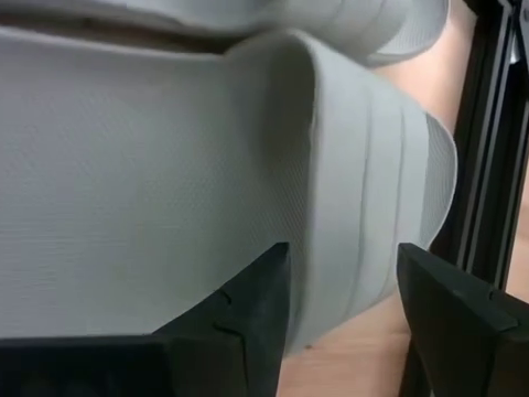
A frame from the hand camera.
How far away from the fingertips is the grey strap at (365, 211)?
2.1 cm.

